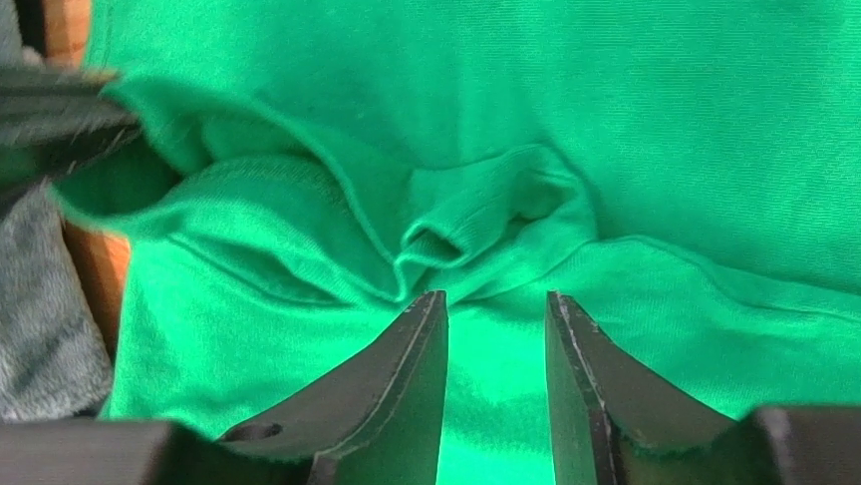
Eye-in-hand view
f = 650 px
In the left-right direction, the green cloth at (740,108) is displaced from the claw by 2.4 inches right.
The along-axis distance from the fingertips to the green cloth works out to 1.8 inches.
